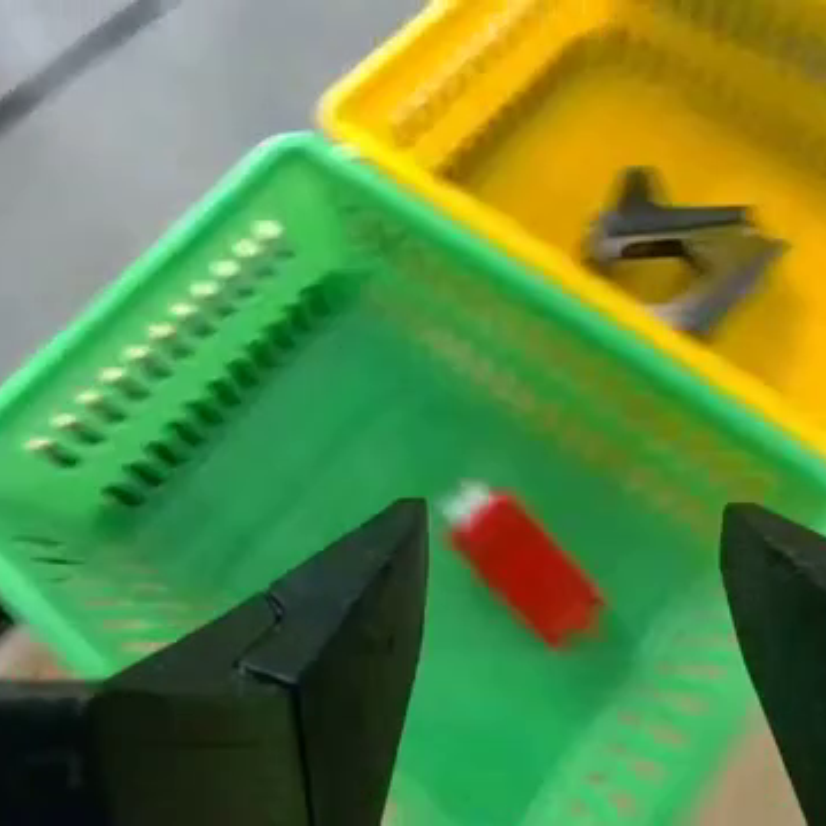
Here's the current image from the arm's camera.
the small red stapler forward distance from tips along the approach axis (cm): 5
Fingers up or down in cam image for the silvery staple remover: up
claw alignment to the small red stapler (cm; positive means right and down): [-1, 3]
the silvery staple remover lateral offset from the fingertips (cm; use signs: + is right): 3
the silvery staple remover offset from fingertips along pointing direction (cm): 11
